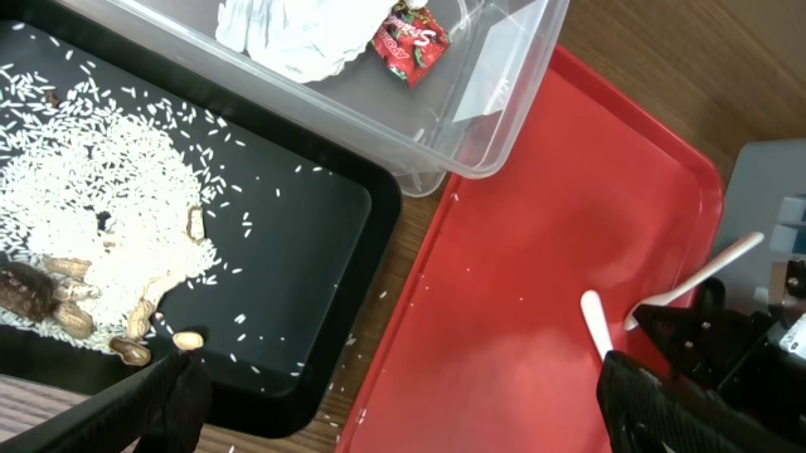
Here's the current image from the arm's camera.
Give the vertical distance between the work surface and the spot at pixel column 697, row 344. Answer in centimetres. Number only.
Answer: 9.1
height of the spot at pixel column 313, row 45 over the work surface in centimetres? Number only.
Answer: 2.4
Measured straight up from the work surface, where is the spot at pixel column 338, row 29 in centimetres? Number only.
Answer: 2.8
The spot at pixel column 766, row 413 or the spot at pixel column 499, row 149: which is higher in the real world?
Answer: spot at pixel column 766, row 413
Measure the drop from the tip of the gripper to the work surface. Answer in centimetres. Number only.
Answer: 21.1
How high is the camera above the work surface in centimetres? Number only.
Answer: 30.0
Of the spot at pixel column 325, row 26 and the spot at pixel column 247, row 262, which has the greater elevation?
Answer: spot at pixel column 325, row 26
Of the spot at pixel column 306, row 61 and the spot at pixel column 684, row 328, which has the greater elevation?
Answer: spot at pixel column 684, row 328
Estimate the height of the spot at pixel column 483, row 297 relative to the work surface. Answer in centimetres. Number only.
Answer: 0.0
